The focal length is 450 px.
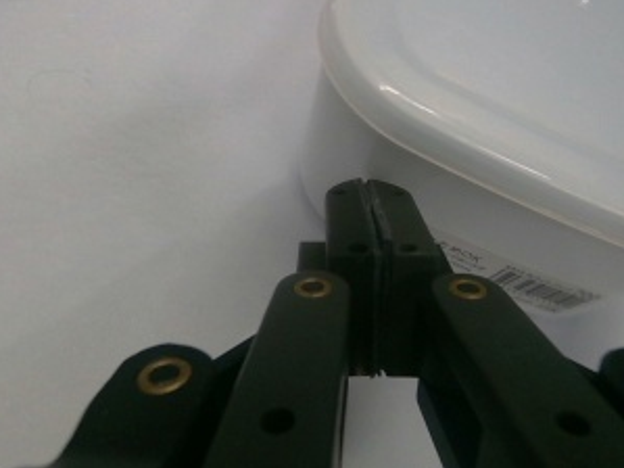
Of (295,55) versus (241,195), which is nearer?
(241,195)

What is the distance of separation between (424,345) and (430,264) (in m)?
0.015

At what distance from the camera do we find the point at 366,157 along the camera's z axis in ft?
0.329

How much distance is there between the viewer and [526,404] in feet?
0.174

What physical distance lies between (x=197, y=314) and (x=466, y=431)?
0.079 metres

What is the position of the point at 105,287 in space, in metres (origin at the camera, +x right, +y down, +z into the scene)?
(-0.054, 0.014, 0.121)

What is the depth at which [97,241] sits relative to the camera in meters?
0.126

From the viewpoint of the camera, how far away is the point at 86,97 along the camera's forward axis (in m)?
0.144

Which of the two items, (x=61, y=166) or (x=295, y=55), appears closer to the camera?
(x=61, y=166)

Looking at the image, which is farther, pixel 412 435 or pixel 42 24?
pixel 42 24

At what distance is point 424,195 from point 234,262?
0.058 meters

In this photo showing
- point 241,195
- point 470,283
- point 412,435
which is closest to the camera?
point 470,283

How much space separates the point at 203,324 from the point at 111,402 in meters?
0.063

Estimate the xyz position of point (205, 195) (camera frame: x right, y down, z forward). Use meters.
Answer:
(-0.032, -0.012, 0.137)

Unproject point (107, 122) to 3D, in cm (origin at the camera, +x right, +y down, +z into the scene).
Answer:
(-6.3, -3.4, 14.2)

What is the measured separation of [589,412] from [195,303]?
0.316ft

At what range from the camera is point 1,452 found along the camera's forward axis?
0.102 metres

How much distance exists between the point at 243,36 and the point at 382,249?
0.118 meters

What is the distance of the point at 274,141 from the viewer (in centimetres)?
15.1

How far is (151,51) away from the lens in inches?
6.17

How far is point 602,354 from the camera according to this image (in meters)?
0.138

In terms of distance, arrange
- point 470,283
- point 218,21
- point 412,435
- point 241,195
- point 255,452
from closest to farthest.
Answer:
1. point 255,452
2. point 470,283
3. point 412,435
4. point 241,195
5. point 218,21

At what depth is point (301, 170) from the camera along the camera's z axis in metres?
0.146
